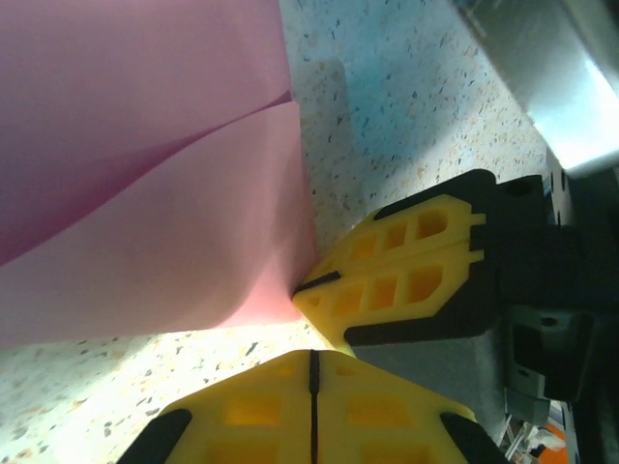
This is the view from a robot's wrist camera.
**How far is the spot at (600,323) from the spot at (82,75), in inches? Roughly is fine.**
4

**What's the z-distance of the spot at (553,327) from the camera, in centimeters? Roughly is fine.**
7

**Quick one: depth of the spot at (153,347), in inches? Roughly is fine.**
4

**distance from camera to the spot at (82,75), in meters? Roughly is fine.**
0.06

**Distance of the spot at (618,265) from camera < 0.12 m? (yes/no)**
Yes

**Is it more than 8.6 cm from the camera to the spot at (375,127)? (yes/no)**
Yes

